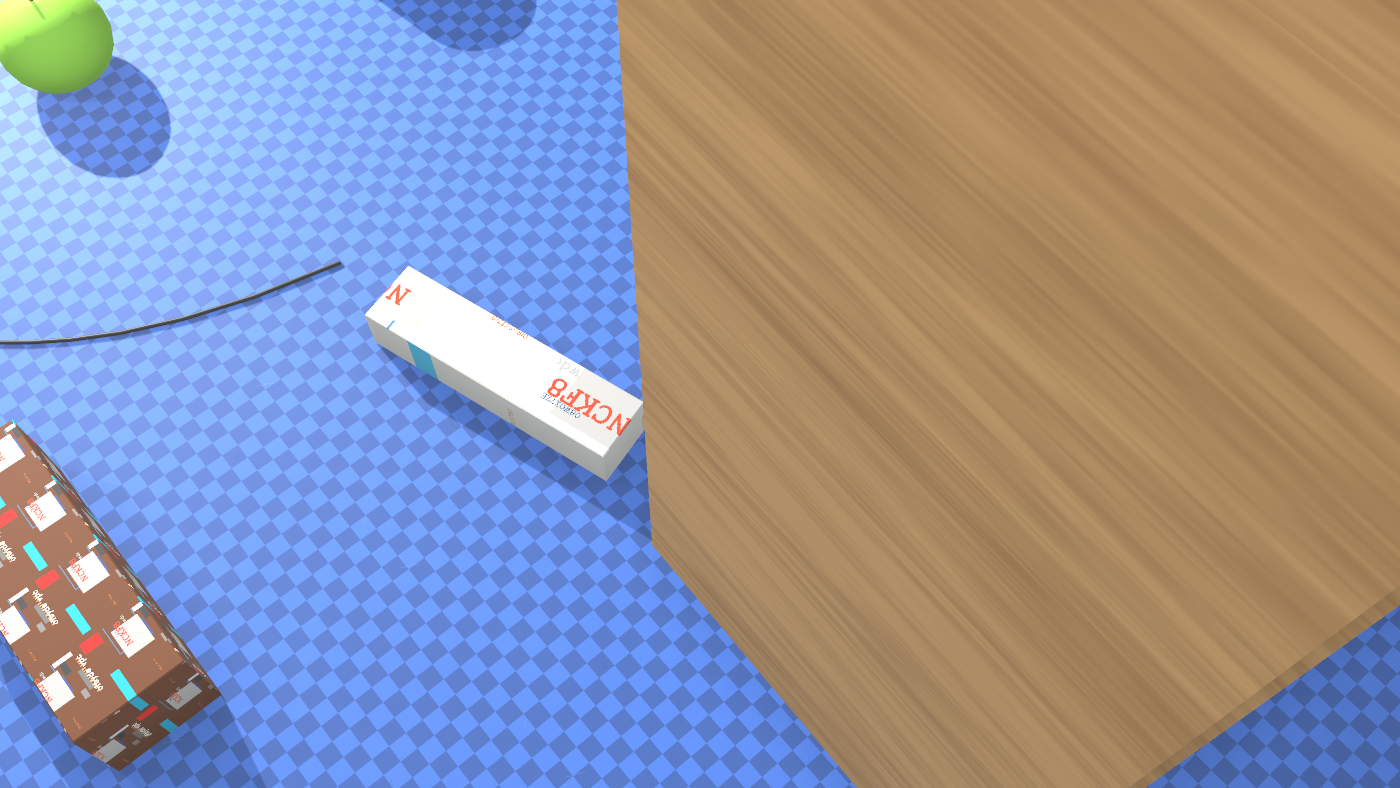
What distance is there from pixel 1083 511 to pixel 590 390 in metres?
0.525

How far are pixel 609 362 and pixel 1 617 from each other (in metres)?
0.400

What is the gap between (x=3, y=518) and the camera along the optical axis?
2.626ft

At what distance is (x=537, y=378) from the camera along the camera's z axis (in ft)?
2.899

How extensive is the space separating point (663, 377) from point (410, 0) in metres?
0.582

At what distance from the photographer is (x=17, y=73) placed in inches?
39.18

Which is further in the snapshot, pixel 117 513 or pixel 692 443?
pixel 117 513

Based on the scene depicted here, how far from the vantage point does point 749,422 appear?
0.579 m

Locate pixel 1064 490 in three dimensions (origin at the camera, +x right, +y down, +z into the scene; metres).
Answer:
(0.105, 0.028, 0.390)

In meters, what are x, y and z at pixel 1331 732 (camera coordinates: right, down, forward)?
(0.380, 0.204, 0.816)

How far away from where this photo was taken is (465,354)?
892 millimetres

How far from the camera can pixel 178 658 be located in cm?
76.2

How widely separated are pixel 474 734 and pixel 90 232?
47.3cm

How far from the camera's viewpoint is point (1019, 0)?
0.285m

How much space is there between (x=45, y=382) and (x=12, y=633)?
21.8cm

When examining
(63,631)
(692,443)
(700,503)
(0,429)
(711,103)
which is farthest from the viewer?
(0,429)

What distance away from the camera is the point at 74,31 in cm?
98.7

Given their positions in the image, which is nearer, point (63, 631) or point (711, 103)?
point (711, 103)

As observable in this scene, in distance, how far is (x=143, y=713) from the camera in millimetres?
771

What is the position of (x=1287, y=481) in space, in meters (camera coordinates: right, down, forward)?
(0.132, 0.020, 0.305)

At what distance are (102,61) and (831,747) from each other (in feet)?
2.391

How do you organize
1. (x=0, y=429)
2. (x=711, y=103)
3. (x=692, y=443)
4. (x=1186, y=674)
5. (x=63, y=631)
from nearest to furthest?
1. (x=1186, y=674)
2. (x=711, y=103)
3. (x=692, y=443)
4. (x=63, y=631)
5. (x=0, y=429)

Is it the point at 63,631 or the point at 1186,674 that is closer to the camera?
the point at 1186,674
